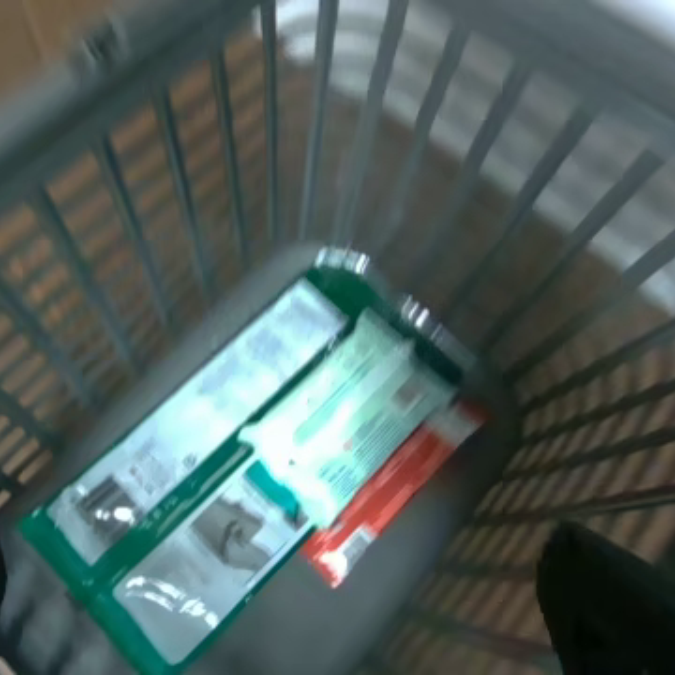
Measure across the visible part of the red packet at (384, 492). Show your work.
Physical size ≈ 15.1 cm
Opposite edges: (317, 568), (464, 403)
Size in pixels = √((464 − 317)² + (568 − 403)²) = 221 px
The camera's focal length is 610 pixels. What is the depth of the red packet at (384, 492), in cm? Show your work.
Depth = focal length × physical size ÷ size in pixels = 610 × 15.1 ÷ 221 = 41.7 cm
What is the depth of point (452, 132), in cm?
33.1
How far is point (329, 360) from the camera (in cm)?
43.0
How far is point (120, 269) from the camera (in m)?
0.337
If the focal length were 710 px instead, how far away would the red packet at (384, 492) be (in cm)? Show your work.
Depth = focal length × physical size ÷ size in pixels = 710 × 15.1 ÷ 221 = 48.5 cm
